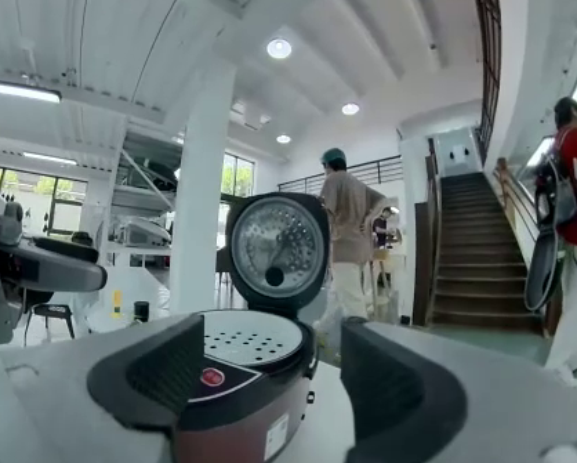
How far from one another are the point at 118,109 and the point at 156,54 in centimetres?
110.7

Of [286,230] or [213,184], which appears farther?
[213,184]

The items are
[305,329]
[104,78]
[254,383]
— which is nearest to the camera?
[254,383]

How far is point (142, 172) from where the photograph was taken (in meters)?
1.200

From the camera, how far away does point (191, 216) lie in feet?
4.153

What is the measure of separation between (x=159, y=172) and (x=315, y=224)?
1380mm

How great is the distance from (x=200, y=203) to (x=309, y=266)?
43.05 inches

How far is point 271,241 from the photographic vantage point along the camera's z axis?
49.1 cm

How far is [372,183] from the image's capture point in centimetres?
618.4

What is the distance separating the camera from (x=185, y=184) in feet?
4.159

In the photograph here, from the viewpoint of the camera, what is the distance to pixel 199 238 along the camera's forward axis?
1296 millimetres

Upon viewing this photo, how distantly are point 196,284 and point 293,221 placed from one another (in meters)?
1.077

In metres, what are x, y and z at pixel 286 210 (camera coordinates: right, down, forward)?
(-0.004, -0.047, 0.470)

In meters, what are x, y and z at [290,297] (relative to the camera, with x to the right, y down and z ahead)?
(0.006, 0.151, 0.466)

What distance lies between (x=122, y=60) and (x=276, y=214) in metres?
2.597

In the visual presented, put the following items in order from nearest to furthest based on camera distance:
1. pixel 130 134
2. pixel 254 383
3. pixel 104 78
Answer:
pixel 254 383 < pixel 130 134 < pixel 104 78

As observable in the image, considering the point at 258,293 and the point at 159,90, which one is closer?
the point at 258,293

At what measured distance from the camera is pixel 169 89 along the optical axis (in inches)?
77.81

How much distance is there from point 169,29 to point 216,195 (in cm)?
163.5

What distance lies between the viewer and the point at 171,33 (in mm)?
1230

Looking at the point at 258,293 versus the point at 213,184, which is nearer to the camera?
the point at 258,293

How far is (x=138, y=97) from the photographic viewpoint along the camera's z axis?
6.593 ft

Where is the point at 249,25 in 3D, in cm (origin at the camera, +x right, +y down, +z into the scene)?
(-26.4, -152.4, 110.8)
